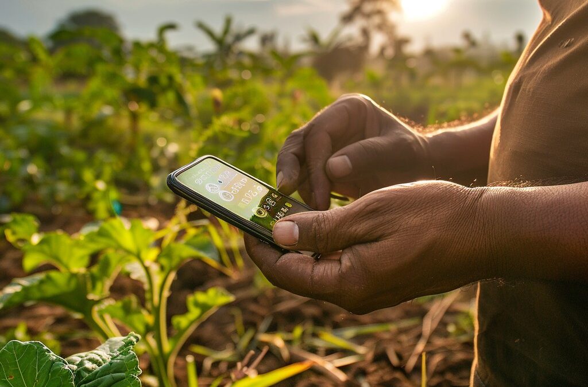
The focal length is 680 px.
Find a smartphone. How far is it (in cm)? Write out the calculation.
Position in the image: (234, 195)
Opposite edges: (174, 171), (312, 210)
Size in the image = √((312 - 174)² + (210 - 171)²) = 143 px
Actual size ≈ 10.5 cm
Distance = focal length × actual size / size in the image = 680 × 10.5 / 143 = 49.9 cm
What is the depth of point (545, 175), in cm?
44.6
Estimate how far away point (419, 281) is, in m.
0.425
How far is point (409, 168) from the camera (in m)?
0.565
